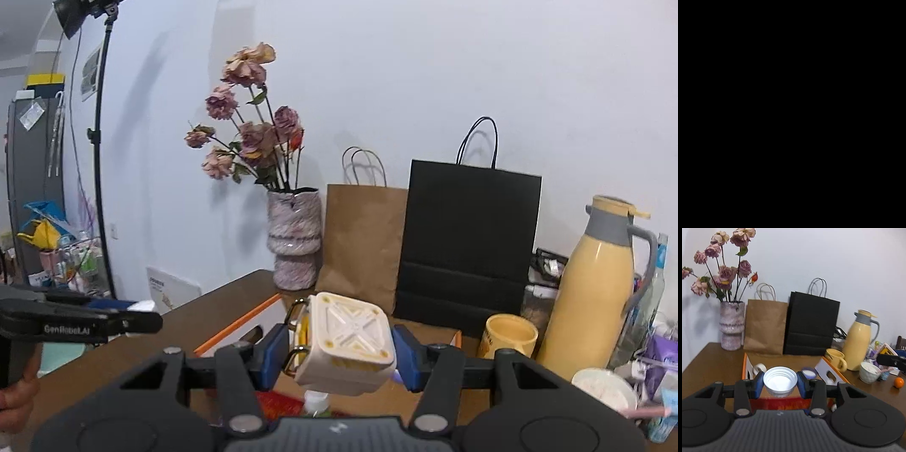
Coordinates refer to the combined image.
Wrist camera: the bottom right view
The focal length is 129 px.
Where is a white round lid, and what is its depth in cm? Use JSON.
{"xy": [780, 381], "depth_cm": 13.7}
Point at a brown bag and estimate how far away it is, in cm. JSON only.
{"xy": [765, 326], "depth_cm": 64.4}
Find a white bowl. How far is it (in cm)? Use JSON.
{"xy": [868, 372], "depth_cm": 46.4}
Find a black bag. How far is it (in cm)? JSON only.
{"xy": [810, 326], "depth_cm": 62.7}
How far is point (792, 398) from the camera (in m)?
0.297
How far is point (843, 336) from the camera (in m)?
0.683
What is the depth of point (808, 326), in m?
0.627
